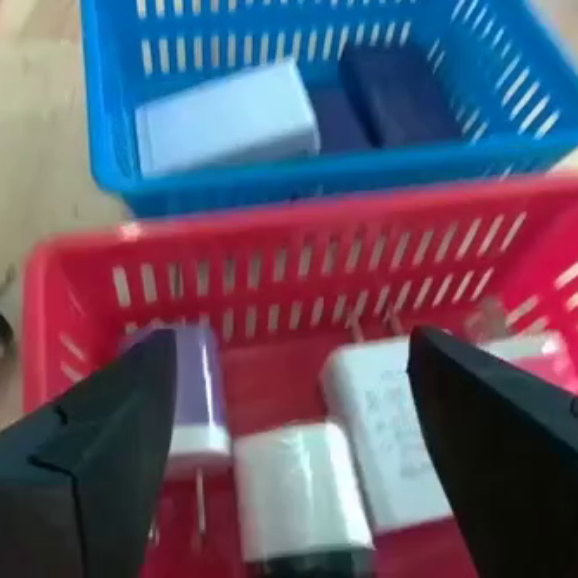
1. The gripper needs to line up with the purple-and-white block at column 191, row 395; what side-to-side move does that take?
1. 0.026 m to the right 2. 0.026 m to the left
2.
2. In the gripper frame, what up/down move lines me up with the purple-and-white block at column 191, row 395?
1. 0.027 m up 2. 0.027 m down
2.
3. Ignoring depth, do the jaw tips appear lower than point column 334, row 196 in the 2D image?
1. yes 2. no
1.
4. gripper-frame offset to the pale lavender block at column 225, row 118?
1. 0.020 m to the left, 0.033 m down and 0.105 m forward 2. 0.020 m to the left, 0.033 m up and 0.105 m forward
2.
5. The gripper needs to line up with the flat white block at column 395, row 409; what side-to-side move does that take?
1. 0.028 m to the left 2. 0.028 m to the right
2.
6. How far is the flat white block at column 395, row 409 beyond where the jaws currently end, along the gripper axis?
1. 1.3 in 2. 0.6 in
1.
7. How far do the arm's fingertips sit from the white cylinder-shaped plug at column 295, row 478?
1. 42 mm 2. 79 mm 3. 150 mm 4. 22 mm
1.
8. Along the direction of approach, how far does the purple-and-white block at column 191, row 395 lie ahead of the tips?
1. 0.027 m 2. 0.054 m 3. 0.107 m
1.
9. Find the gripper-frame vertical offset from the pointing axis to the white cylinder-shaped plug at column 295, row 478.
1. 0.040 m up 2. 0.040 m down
2.
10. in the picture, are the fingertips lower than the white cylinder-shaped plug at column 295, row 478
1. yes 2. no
2.
